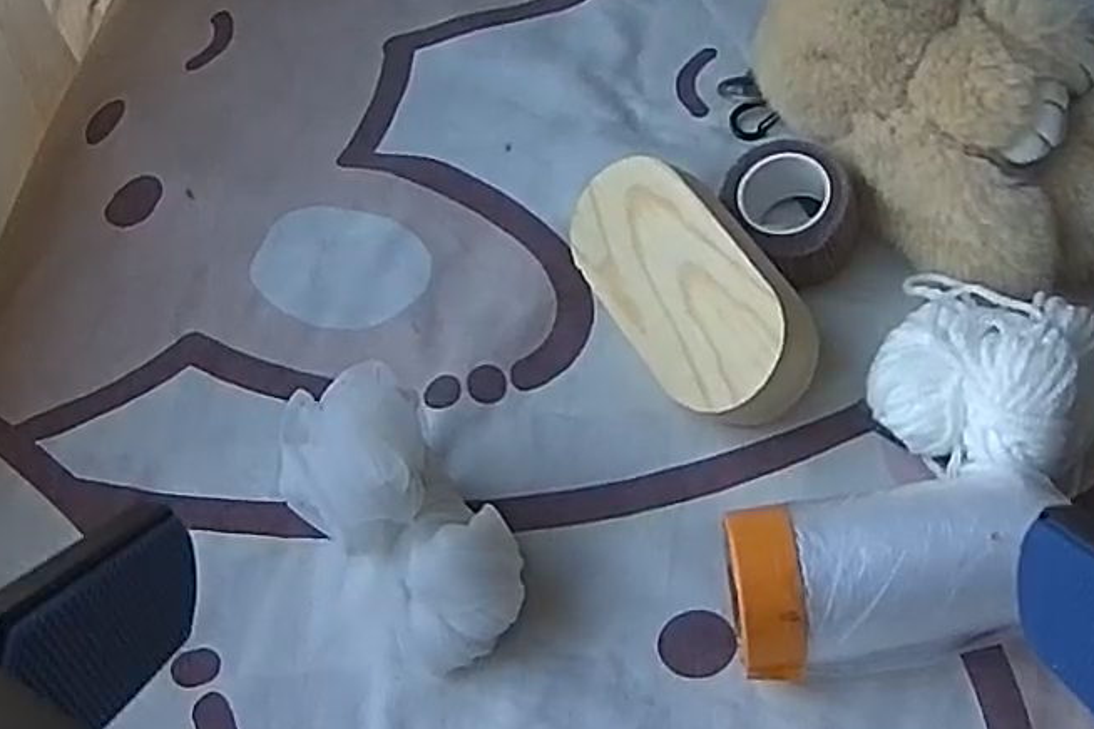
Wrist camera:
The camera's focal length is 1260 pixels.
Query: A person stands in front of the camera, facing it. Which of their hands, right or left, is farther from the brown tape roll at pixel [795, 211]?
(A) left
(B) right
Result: (B)
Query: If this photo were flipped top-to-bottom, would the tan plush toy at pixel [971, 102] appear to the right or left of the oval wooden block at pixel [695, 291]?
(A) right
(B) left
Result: (A)
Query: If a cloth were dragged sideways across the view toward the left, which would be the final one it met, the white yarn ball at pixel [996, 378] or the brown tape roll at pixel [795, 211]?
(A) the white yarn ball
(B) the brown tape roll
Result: (B)
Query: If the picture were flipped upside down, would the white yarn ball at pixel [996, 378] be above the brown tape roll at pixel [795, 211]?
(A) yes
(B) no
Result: (A)
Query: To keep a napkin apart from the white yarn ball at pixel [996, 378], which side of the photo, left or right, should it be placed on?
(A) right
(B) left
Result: (B)
